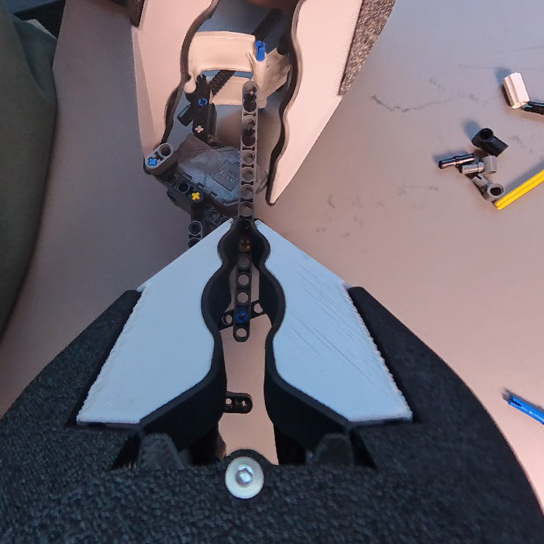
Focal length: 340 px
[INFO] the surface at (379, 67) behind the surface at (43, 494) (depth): 6 inches.
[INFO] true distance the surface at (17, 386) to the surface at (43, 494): 11 inches.
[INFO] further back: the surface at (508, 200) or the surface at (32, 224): The surface at (32, 224).
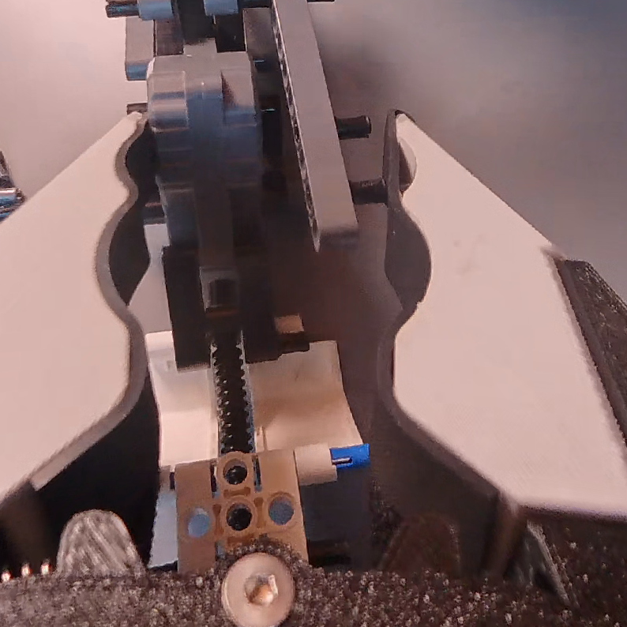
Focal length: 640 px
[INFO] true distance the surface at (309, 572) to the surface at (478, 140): 6 inches.
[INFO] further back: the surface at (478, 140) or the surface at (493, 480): The surface at (478, 140).
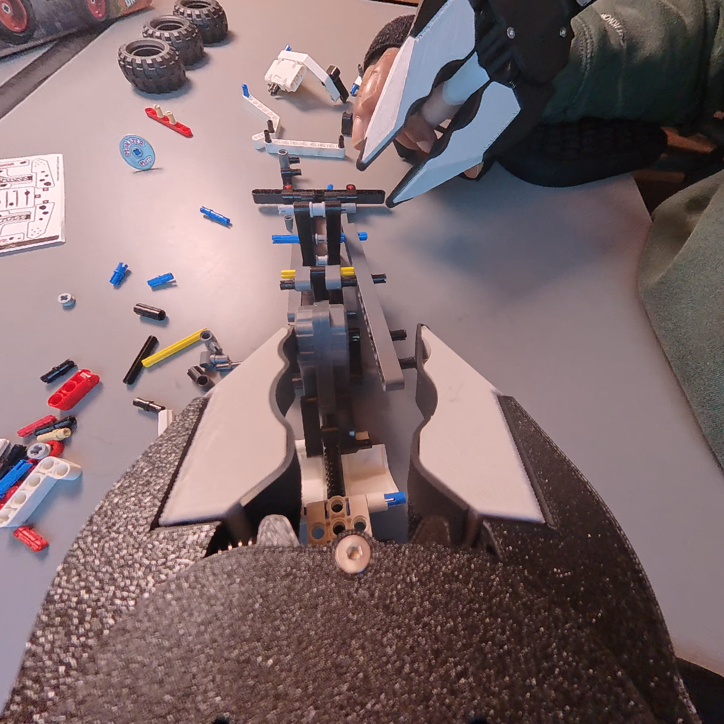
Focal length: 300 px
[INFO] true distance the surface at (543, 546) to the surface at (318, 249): 7 inches.
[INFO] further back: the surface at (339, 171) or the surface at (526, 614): The surface at (339, 171).
